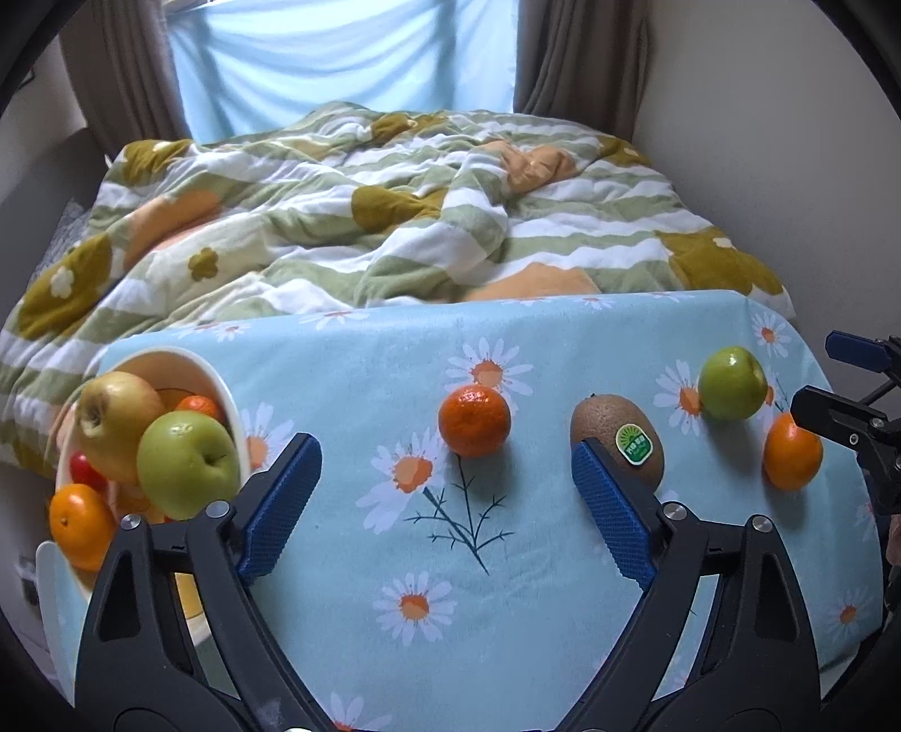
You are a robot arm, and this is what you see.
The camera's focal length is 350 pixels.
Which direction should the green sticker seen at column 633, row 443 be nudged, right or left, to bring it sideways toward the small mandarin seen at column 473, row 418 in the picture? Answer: Left.
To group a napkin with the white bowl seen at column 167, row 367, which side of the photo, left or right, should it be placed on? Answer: Left.
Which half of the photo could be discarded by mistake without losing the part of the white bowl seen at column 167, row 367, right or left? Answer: Right.
